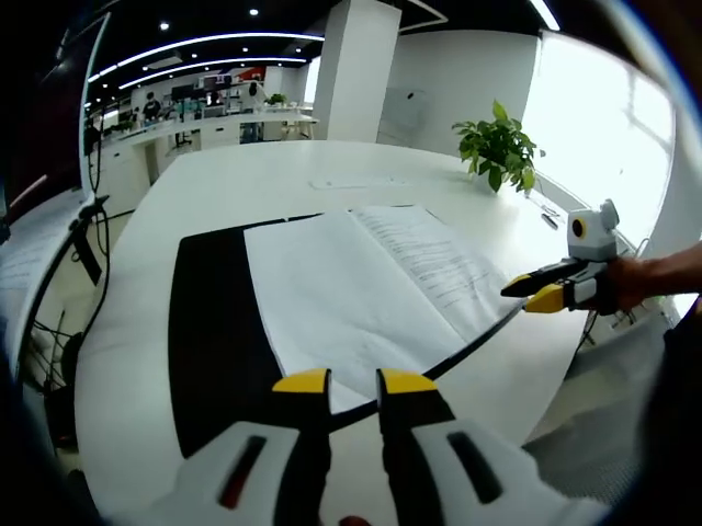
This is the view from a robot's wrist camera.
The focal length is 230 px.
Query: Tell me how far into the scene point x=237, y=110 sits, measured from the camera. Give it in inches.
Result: roughly 124.7 inches
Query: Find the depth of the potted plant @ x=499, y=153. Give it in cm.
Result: roughly 67.4 centimetres
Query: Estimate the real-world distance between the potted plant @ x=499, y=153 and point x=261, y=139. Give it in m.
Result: roughly 4.613 metres
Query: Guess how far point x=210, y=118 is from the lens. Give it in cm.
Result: roughly 205.7 centimetres
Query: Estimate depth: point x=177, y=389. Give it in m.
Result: roughly 0.138 metres
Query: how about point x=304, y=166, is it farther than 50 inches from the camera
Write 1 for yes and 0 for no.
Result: 0
